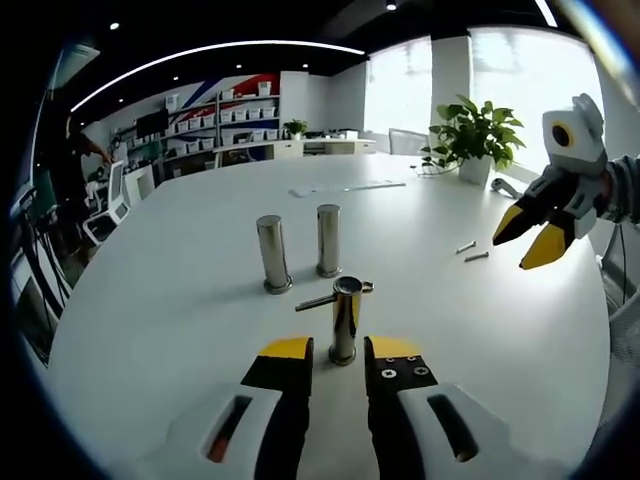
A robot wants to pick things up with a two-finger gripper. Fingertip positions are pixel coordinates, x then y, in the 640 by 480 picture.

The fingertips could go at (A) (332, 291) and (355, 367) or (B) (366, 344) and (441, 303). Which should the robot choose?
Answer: A

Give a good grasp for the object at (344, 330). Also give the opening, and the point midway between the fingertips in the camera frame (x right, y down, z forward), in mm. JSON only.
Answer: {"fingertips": [[278, 347], [379, 311]], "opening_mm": 62, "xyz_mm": [0, 46, 109]}

